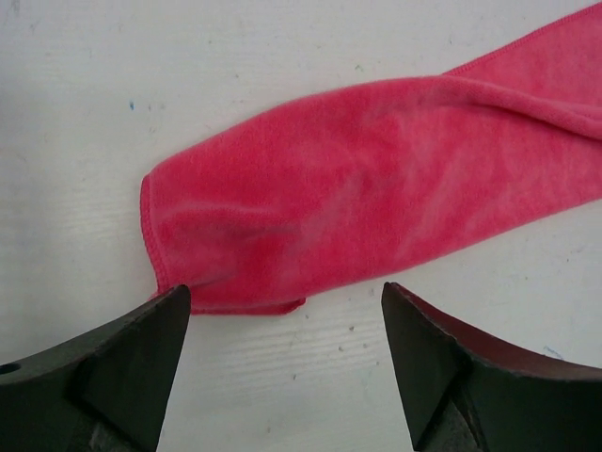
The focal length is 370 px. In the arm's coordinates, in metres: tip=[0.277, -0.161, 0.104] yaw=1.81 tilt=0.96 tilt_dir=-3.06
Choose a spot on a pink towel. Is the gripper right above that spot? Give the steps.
Pink towel: pixel (345, 185)
Spot straight below the gripper: (262, 280)
Gap right in the image: about 0.053 m
Gap up in the image: about 0.062 m
Image right, in the arm's axes = (cos(yaw), sin(yaw)) = (cos(1.81), sin(1.81)) = (-0.237, 0.972)
Image up, in the arm's axes = (-sin(yaw), cos(yaw)) = (-0.972, -0.237)
Move = gap right * image right + gap up * image up = 0.053 * (-0.237, 0.972) + 0.062 * (-0.972, -0.237) = (-0.073, 0.037) m
New position = tip + move = (0.277, -0.161) + (-0.073, 0.037) = (0.204, -0.124) m
Distance to move = sqrt((-0.073)^2 + 0.037^2) = 0.082 m
Lined up (within 0.02 m)? 0.082 >= 0.02, so no
